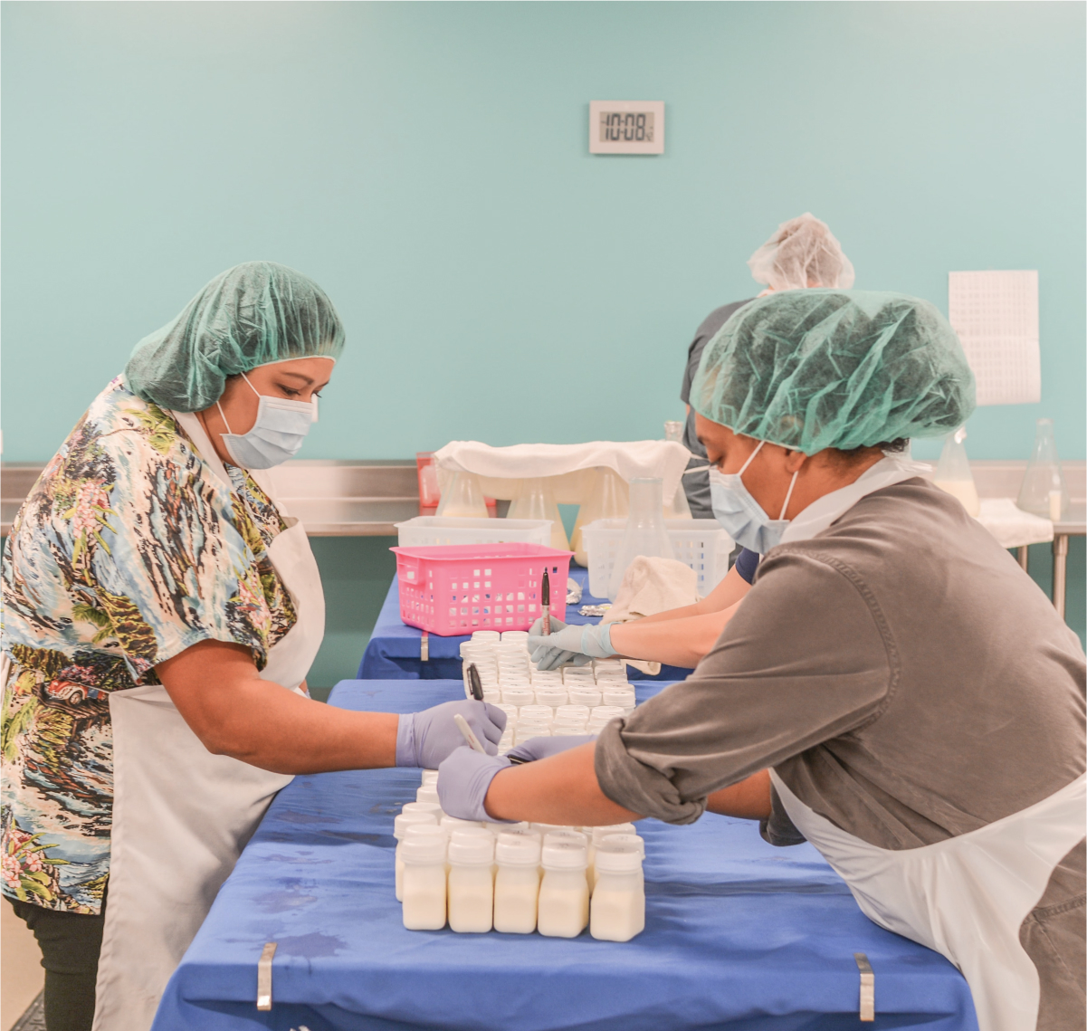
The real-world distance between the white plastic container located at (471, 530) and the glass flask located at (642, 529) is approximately 0.32 m.
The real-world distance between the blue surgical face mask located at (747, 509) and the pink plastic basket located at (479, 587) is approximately 0.82 m.
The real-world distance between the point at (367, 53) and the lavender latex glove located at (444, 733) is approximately 2.25 m.
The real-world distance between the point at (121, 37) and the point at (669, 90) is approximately 1.33 m.
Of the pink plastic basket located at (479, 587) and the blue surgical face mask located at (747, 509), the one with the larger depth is the pink plastic basket.
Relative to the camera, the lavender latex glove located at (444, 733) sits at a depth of 1.83 m.
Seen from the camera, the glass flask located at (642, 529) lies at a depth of 2.67 m.
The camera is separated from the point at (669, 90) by 3.61 m.
